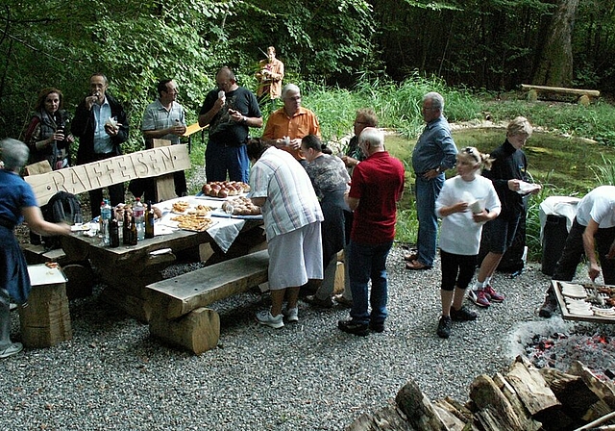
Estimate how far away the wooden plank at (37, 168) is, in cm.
559.6
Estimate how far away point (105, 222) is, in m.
4.81
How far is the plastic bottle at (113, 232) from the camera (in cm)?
468.4
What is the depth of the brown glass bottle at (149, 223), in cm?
491.4
